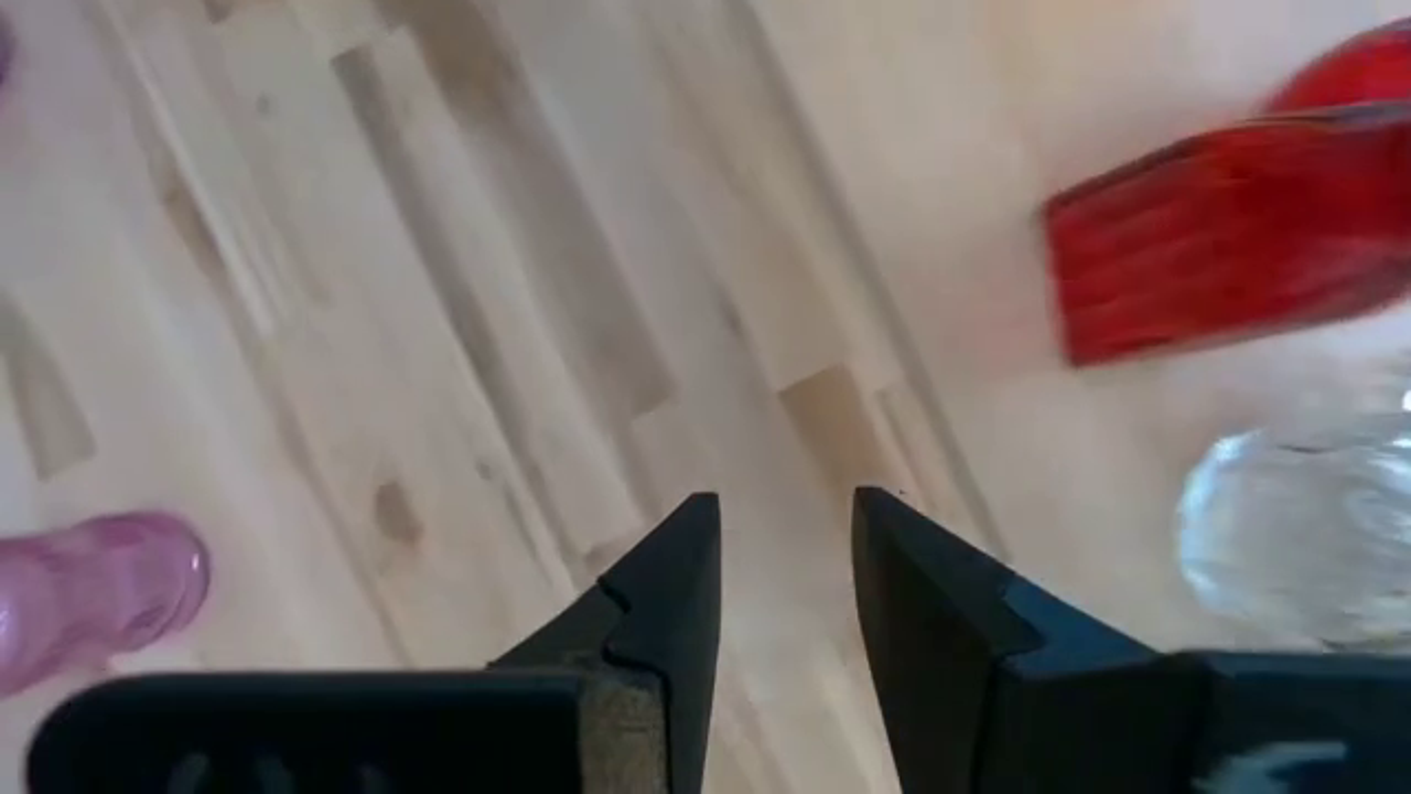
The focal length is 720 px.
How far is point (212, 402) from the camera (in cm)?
35.3
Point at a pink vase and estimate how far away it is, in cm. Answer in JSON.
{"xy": [104, 581], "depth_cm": 29.4}
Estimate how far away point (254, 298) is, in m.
0.355
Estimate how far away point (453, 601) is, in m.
0.354
